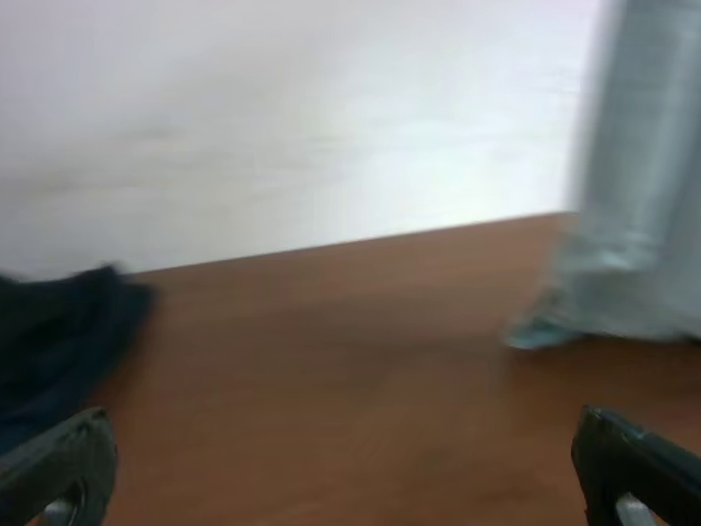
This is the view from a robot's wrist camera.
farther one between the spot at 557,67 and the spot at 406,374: The spot at 557,67
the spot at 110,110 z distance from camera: 52 centimeters
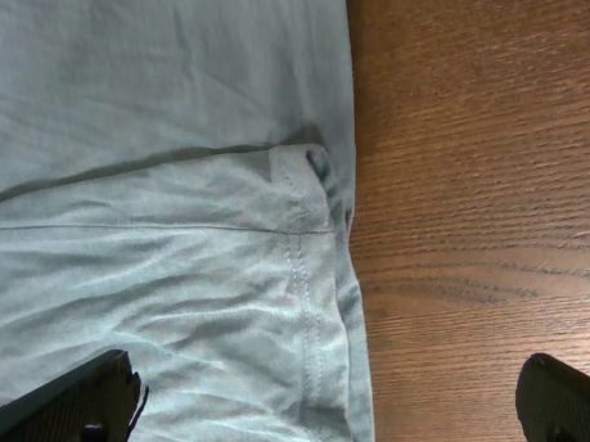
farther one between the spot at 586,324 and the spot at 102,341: The spot at 102,341
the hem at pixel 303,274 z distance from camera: 18 centimeters
